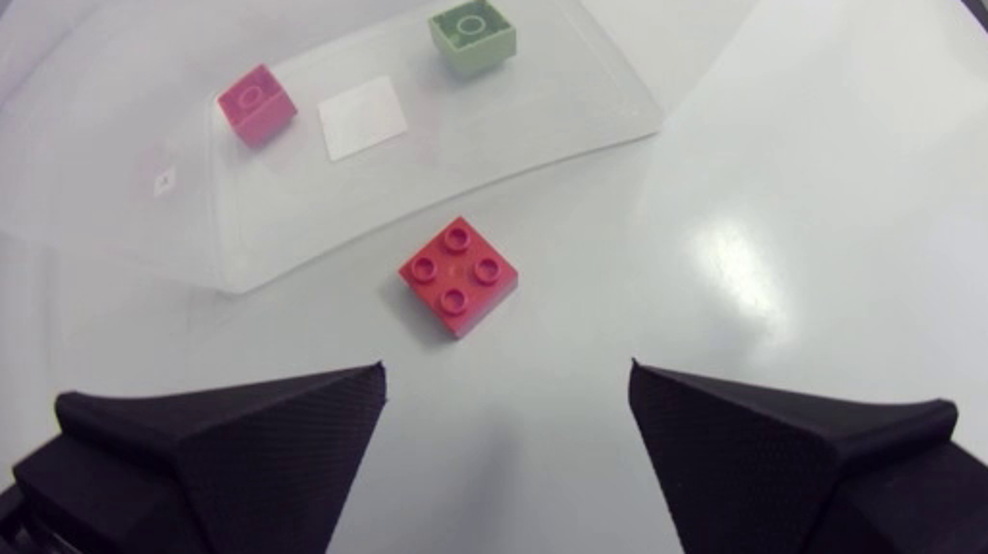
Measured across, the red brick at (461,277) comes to 0.032 metres.
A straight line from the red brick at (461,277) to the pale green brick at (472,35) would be 0.118 metres long.
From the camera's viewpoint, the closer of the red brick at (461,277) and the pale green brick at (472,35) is the red brick.
